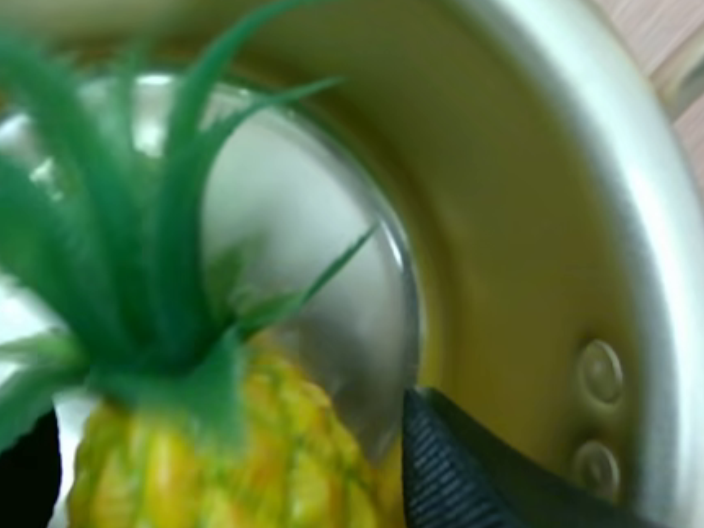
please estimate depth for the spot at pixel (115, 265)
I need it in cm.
about 9.4 centimeters
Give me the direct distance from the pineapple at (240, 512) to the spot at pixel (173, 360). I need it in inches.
about 1.1 inches
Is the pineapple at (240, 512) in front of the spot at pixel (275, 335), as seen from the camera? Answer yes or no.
yes
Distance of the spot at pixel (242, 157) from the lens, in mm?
about 144 millimeters
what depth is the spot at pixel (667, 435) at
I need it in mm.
about 85 millimeters
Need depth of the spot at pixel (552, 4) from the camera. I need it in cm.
about 7.8 centimeters
